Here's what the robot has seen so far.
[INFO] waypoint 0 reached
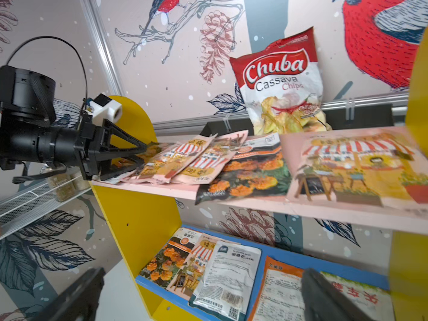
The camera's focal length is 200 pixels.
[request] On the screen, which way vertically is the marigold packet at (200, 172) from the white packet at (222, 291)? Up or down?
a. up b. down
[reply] a.
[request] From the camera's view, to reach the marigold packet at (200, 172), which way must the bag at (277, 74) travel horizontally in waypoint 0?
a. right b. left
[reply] b.
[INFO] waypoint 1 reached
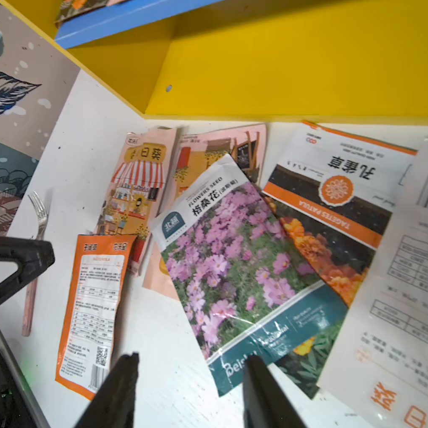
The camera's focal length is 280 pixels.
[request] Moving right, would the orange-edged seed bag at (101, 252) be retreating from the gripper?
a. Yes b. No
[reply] b.
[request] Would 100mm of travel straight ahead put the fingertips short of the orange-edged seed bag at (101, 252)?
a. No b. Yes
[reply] b.
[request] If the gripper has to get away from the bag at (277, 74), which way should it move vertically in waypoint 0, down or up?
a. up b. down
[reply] b.
